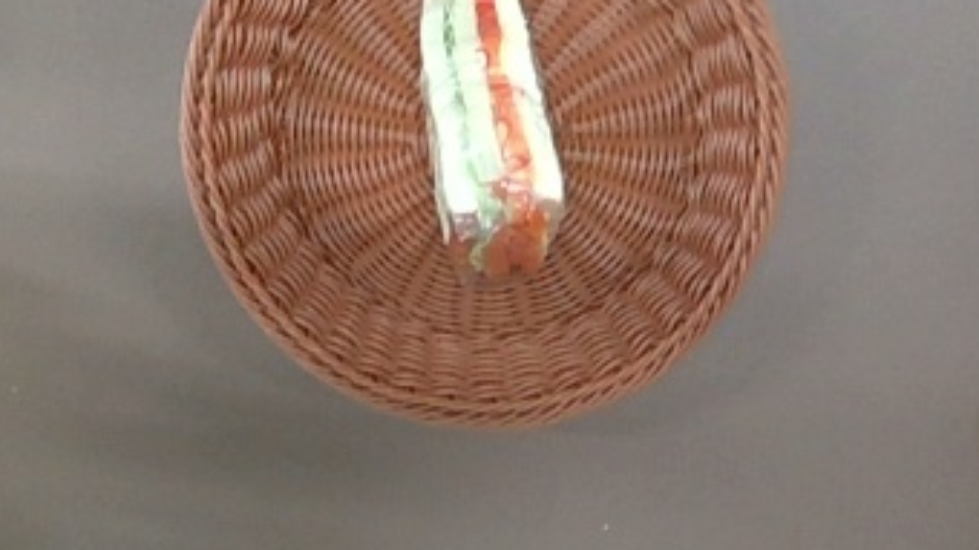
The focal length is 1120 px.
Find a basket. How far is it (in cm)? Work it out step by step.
Location: (283, 119)
Opposite edges: (179, 122), (787, 122)
Size in pixels = 787 - 179 = 608 px
Actual size ≈ 29.1 cm
Distance from the camera = focal length · actual size / size in pixels = 1120 · 29.1 / 608 = 53.6 cm
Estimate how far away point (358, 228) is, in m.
0.60
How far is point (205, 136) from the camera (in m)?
0.54
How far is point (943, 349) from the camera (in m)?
0.62
